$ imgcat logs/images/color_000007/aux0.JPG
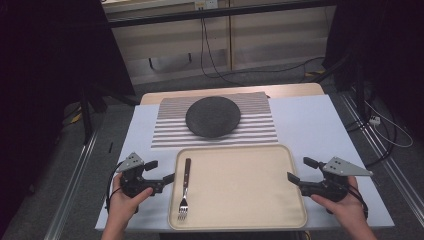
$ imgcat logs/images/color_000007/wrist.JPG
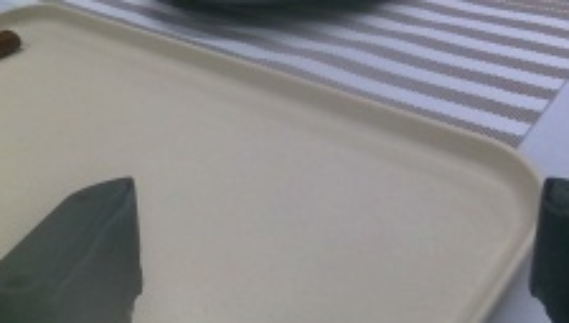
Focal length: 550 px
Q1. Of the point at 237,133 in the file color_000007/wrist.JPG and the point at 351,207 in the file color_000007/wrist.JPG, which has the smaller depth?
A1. the point at 351,207 in the file color_000007/wrist.JPG

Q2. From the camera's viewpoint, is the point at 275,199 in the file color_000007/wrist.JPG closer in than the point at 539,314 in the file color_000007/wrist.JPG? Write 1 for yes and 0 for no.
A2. 0

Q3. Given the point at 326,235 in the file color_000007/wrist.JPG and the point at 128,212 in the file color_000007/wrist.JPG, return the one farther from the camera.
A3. the point at 326,235 in the file color_000007/wrist.JPG

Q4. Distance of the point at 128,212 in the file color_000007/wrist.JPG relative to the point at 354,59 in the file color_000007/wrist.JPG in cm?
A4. 23.4cm

